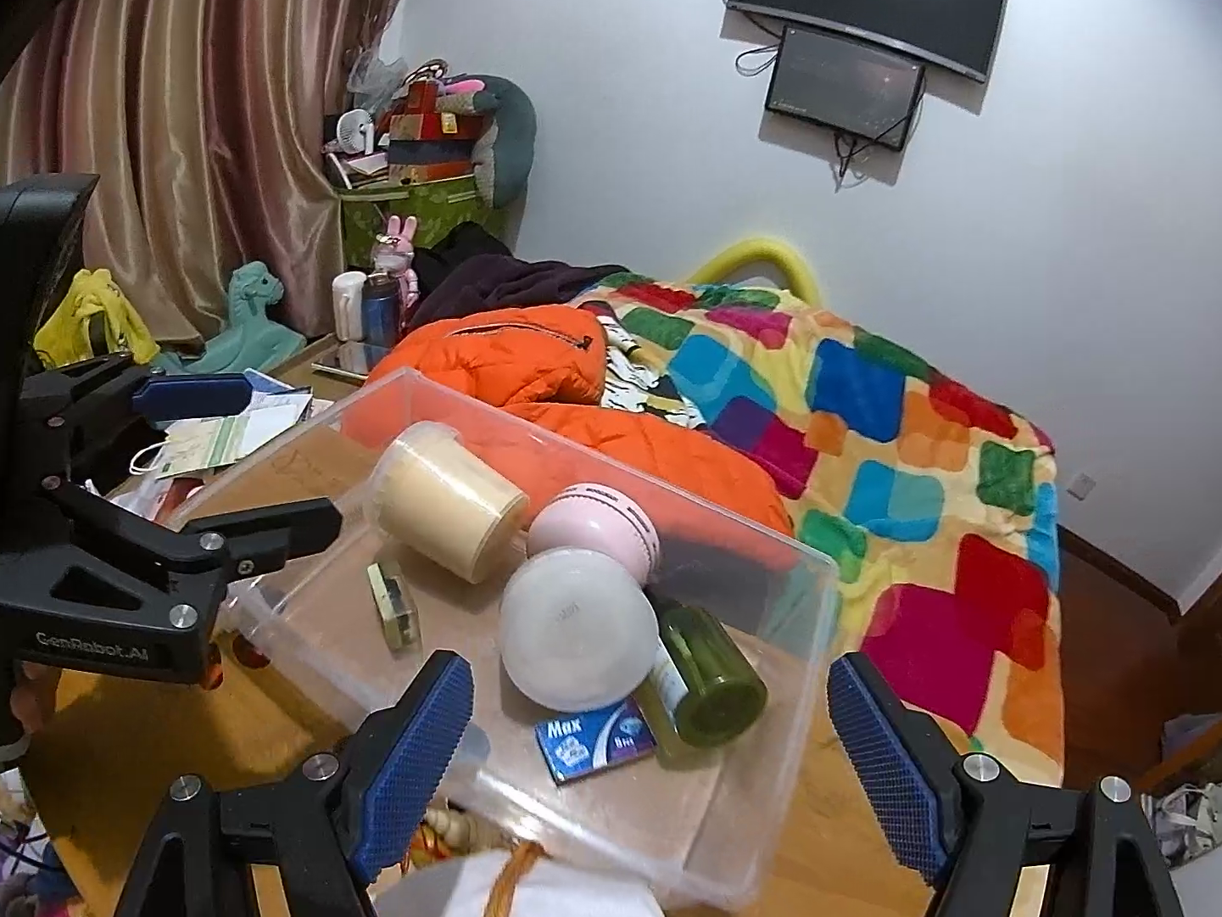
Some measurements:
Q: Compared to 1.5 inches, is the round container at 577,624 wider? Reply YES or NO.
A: YES
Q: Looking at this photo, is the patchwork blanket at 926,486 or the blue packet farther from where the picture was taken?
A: patchwork blanket
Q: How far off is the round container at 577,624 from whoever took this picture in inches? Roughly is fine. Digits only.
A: 8
